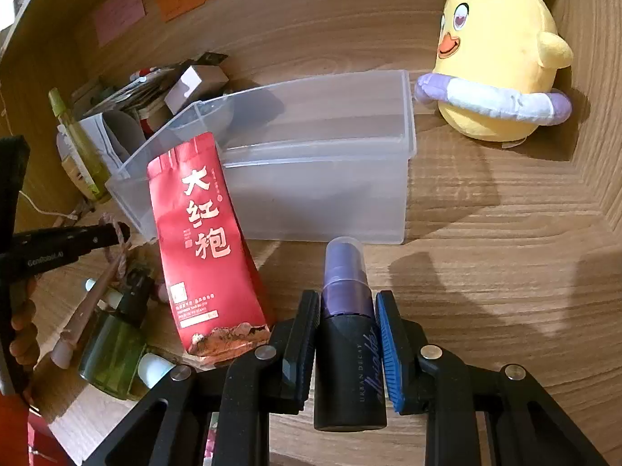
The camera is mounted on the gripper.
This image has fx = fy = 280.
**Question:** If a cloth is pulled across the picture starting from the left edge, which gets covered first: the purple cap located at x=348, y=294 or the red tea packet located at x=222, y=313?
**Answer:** the red tea packet

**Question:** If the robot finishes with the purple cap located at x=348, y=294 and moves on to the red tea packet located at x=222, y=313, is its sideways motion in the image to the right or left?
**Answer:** left

